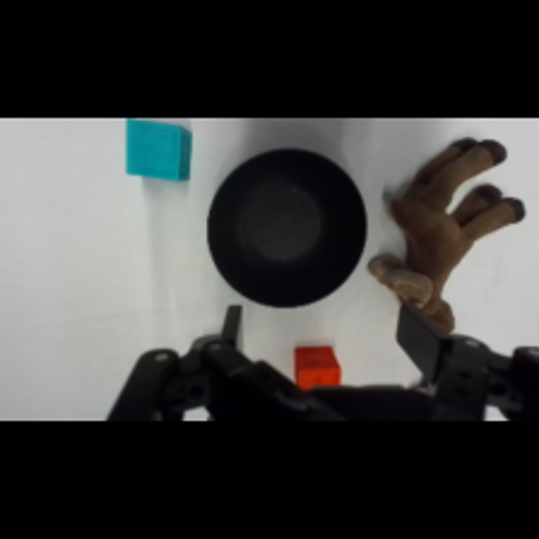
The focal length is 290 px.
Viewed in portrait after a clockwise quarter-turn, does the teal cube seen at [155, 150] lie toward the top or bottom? Top.
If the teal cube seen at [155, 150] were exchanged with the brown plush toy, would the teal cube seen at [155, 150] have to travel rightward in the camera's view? Yes.
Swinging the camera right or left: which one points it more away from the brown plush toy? Left.
